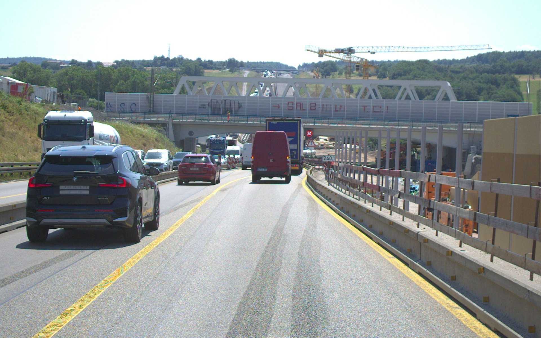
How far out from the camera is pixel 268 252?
49.0 ft

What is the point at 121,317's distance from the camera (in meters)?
9.05

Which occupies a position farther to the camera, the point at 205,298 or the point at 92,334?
the point at 205,298

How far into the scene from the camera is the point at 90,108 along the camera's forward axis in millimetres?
52879

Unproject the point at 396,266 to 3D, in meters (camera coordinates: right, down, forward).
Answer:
(1.76, 1.38, 13.30)

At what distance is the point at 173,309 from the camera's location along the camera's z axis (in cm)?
948

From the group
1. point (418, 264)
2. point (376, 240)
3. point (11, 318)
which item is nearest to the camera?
point (11, 318)

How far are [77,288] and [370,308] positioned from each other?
3.33 meters

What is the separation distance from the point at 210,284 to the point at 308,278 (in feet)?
4.26

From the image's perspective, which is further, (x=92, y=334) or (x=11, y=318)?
(x=11, y=318)

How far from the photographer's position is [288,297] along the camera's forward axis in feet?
33.5

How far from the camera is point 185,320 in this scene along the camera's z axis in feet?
29.0

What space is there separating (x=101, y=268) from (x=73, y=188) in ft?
7.31

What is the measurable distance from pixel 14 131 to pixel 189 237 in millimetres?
60593

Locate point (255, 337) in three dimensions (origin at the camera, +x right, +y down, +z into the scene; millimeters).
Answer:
(-105, 1412, 8006)

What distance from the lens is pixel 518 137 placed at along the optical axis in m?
33.8

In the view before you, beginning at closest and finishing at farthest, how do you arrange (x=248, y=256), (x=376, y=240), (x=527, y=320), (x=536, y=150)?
1. (x=527, y=320)
2. (x=248, y=256)
3. (x=376, y=240)
4. (x=536, y=150)

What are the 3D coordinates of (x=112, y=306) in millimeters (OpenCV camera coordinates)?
(-1553, 1390, 9591)

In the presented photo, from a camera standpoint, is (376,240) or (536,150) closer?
(376,240)

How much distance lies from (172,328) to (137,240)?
6.88 metres

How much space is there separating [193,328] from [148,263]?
4.92 meters

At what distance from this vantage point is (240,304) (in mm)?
9851

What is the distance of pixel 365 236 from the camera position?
1807cm
